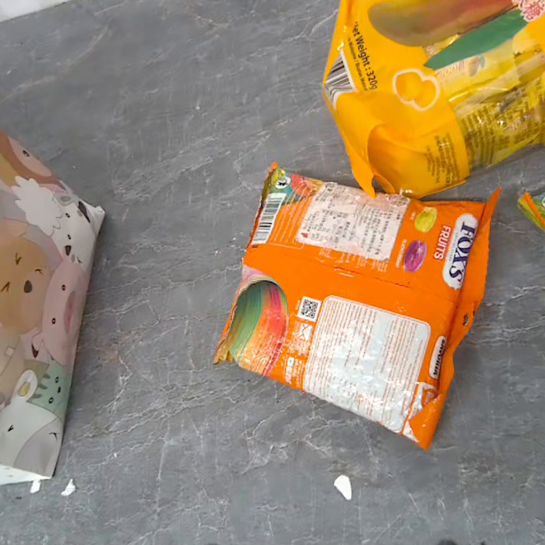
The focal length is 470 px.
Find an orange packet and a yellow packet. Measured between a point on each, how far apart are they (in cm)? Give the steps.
Orange packet: at (360, 290), depth ≈ 26.3 cm
Yellow packet: at (476, 64), depth ≈ 25.6 cm
Offset across the image ≈ 13.0 cm
Depth offset = 26.3 − 25.6 = 0.7 cm
Straight-line distance = √(offset across the image² + depth offset²) = √(13.0² + 0.7²) = 13.0 cm
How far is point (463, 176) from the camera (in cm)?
27.5
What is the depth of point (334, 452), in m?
0.264
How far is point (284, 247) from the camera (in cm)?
28.4
